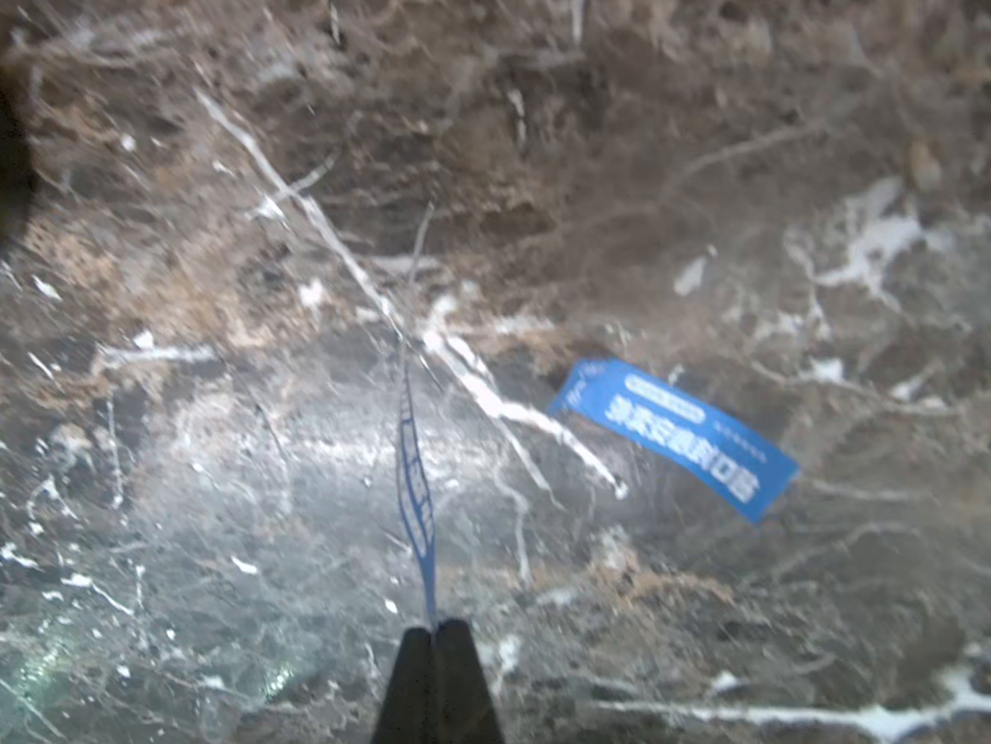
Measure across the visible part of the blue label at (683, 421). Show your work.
Real size ~ 2.0 cm
Opposite edges: (665, 456), (696, 398)
Apparent size = sqrt((696 - 665)**2 + (456 - 398)**2) = 66 px
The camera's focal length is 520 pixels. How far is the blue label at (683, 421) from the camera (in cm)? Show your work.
Distance from the camera = focal length * real size / apparent size = 520 * 2.0 / 66 = 15.8 cm
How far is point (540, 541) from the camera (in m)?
0.18
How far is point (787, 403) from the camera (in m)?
0.16
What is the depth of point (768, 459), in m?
0.15
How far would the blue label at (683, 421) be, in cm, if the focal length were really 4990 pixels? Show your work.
Distance from the camera = focal length * real size / apparent size = 4990 * 2.0 / 66 = 151.2 cm
